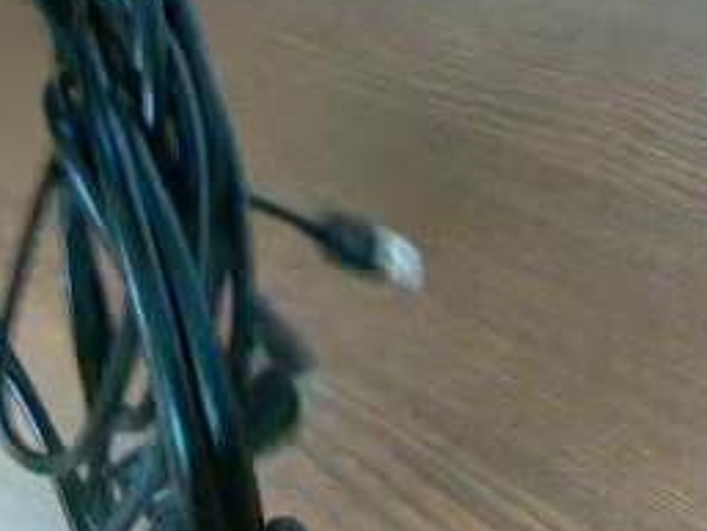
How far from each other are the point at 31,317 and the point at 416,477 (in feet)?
0.730

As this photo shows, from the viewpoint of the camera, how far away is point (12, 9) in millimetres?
602

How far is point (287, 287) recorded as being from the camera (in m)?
0.404

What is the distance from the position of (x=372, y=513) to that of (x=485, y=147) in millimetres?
168

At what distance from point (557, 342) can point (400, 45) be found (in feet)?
0.605

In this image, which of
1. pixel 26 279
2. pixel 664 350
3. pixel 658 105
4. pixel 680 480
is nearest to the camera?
pixel 680 480

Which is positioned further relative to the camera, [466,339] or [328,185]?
[328,185]

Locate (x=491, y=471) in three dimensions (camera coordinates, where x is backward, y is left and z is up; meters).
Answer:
(-0.334, -0.048, -0.074)

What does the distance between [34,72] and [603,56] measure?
34.8 cm

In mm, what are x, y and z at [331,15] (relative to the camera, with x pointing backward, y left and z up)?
(-487, 13, 137)

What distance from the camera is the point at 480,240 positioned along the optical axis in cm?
38.5

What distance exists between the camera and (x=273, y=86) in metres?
0.474

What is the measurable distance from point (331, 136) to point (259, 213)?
5.3cm

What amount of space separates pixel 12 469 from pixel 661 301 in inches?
11.39

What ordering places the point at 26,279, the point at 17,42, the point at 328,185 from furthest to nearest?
the point at 17,42, the point at 26,279, the point at 328,185

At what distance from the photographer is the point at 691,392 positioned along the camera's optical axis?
0.327 m

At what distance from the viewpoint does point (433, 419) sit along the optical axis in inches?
13.84

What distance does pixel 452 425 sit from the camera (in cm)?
34.8

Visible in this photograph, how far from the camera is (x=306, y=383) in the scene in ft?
1.234

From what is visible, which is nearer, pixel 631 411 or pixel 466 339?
pixel 631 411

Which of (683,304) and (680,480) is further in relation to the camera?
(683,304)

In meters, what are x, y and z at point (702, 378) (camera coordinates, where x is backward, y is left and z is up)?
(-0.329, -0.120, -0.039)

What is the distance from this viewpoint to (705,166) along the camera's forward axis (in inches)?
14.53
